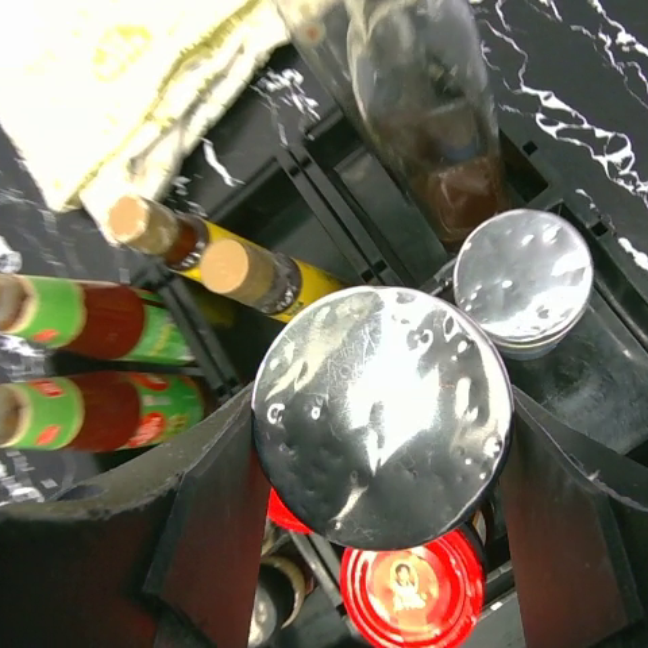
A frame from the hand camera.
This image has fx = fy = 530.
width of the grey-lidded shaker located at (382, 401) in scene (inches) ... 2.2
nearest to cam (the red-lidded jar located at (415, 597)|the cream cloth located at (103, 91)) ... red-lidded jar
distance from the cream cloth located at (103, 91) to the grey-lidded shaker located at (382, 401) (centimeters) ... 50.7
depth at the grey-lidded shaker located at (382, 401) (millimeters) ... 111
